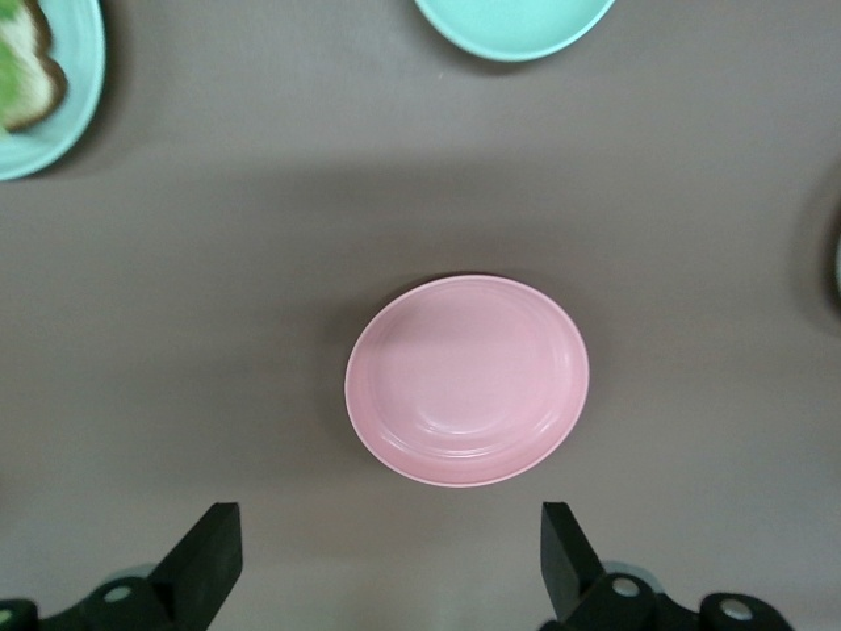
Pushing the blue plate @ <30, 150> rightward: does that bring it nearer the image centre?
Options: no | yes
=> yes
If the camera pans steadily, which direction, right or left, keeps the blue plate @ <30, 150> in view the longest?
Options: right | left
=> left
